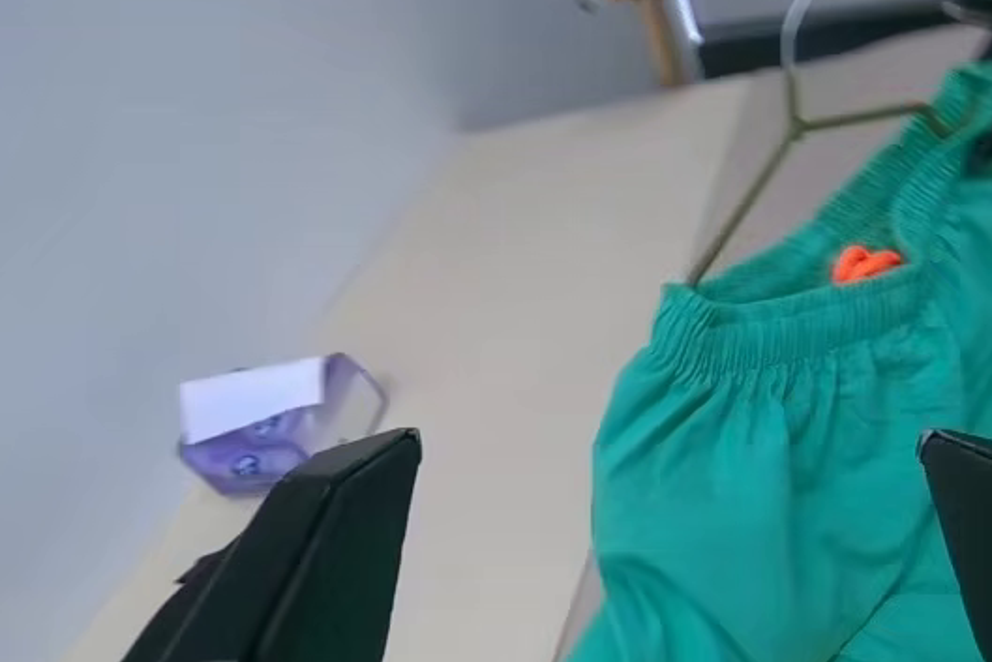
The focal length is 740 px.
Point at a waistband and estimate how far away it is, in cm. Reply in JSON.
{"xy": [773, 312], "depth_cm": 26.7}
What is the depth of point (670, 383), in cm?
25.5
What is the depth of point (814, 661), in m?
0.294
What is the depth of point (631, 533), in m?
0.243
